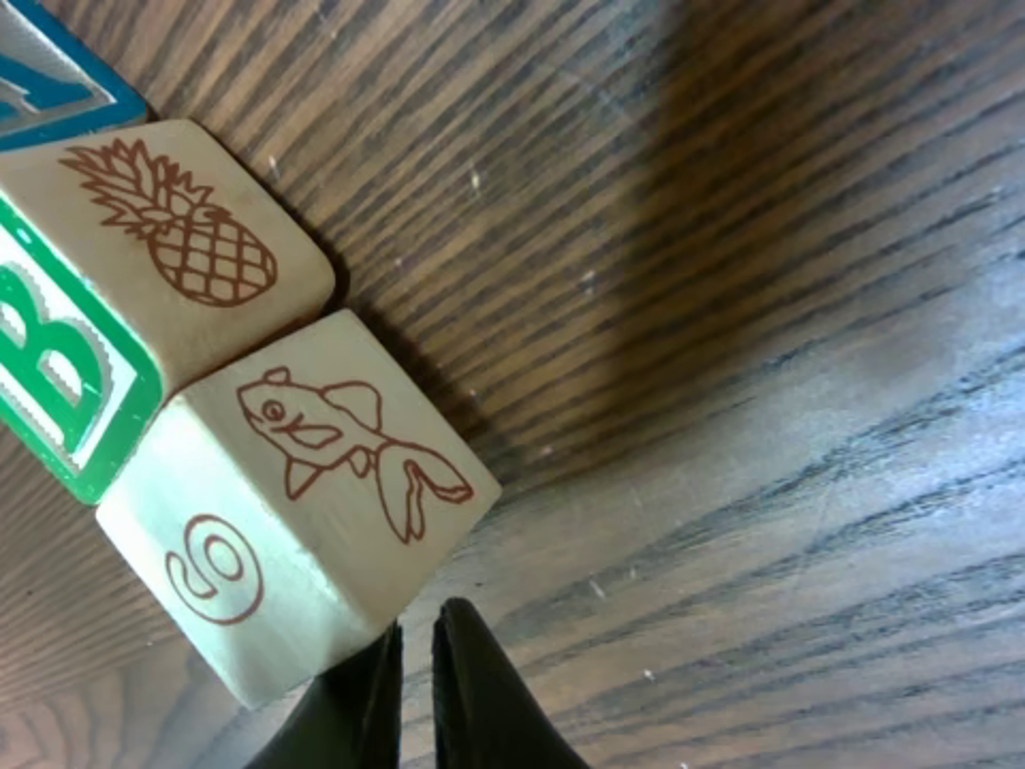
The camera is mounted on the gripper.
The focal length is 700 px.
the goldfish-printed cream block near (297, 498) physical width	0.04 meters
